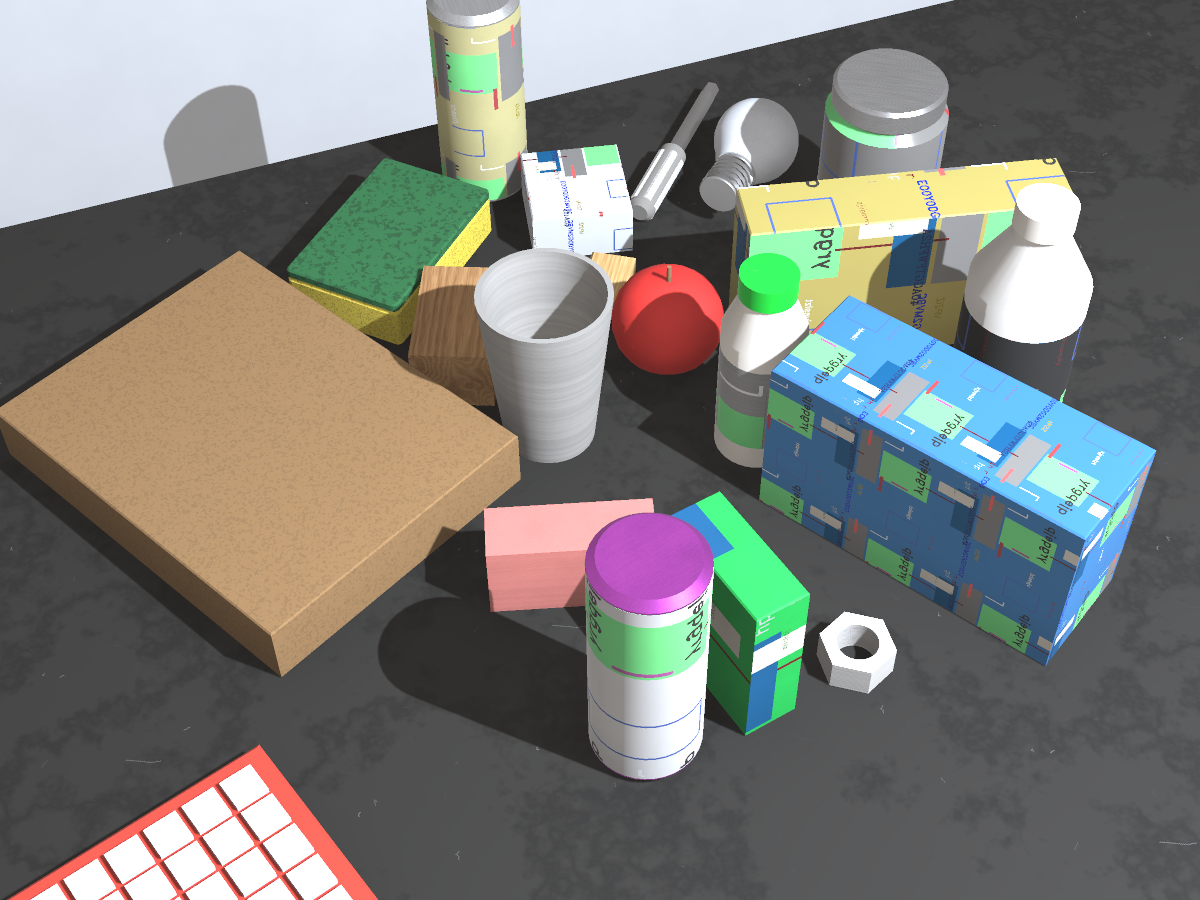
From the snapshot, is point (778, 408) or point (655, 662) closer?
point (655, 662)

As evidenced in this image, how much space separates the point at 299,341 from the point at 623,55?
601 mm

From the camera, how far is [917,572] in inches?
33.65

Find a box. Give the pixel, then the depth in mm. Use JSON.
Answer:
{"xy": [950, 475], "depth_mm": 795}

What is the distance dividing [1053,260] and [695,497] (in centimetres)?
21.7

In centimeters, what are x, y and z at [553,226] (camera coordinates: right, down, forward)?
(-2.7, -13.0, 101.3)

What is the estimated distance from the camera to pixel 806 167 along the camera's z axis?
1088 millimetres

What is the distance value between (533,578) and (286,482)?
0.446ft

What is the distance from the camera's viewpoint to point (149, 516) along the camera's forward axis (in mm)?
856

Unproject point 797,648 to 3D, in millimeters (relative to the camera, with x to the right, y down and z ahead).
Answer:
(89, 89, 780)

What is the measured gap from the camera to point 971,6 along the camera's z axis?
1204 millimetres

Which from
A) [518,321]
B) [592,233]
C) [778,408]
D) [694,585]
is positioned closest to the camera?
[694,585]

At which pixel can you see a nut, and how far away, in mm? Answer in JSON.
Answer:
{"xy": [862, 637], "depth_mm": 837}

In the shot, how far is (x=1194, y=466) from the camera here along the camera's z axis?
0.919 metres

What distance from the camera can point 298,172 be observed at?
108.9 cm

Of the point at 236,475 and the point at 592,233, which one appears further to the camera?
the point at 592,233

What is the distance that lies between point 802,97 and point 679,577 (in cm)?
52.6

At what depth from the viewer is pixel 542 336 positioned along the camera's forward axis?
924mm

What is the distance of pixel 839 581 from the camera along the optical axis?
0.870 metres
